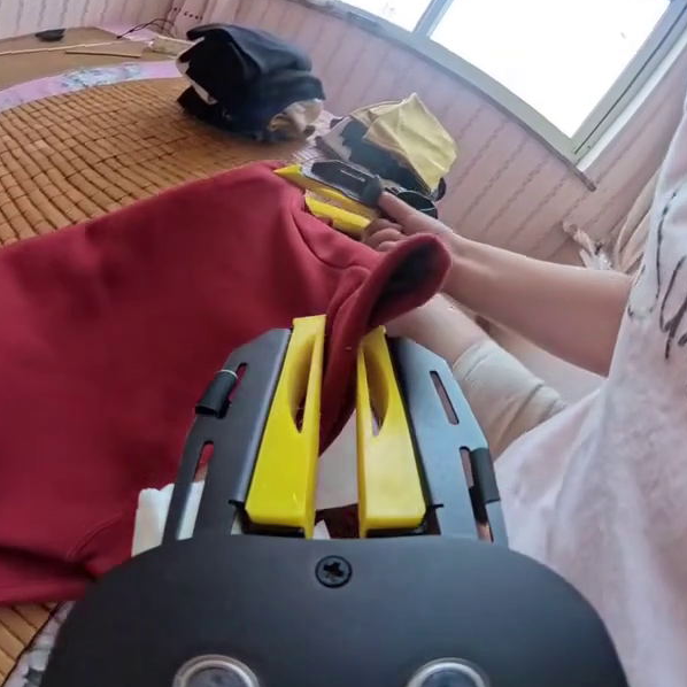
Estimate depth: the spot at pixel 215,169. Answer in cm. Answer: 47.2 centimeters
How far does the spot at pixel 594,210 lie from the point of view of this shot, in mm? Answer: 1094 millimeters
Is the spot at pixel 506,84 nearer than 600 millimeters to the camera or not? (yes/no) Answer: No
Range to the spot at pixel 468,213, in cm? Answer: 132.3 centimeters
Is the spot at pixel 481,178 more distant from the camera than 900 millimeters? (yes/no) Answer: Yes
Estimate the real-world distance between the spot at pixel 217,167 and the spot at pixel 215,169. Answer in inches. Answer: 0.5 inches
